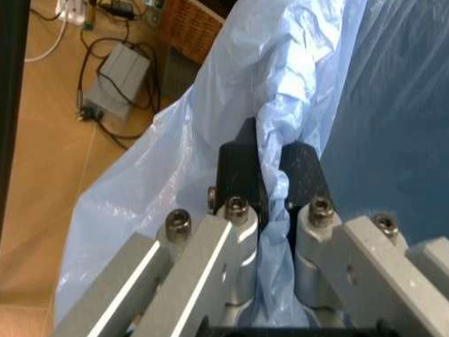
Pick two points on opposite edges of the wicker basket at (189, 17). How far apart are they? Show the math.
True span ≈ 17.6 cm
Edges: (170, 45), (200, 2)
Span in the image = √((200 − 170)² + (45 − 2)²) = 52 px
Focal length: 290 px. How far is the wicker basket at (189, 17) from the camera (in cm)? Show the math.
Depth = focal length × true span ÷ span in the image = 290 × 17.6 ÷ 52 = 98.2 cm
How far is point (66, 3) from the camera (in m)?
1.03
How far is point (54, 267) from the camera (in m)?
0.69
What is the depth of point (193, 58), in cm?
108.7
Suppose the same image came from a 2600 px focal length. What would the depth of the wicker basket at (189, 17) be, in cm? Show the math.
Depth = focal length × true span ÷ span in the image = 2600 × 17.6 ÷ 52 = 880.0 cm
